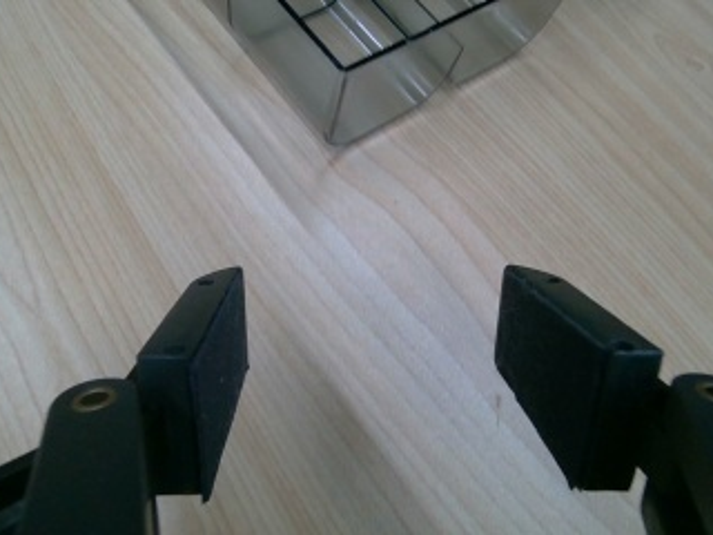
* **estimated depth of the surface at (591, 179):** 0.204 metres
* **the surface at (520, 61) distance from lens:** 0.221 metres
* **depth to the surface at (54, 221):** 0.150 metres
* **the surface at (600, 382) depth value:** 0.071 metres
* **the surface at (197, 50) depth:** 0.187 metres
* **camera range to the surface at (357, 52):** 0.201 metres
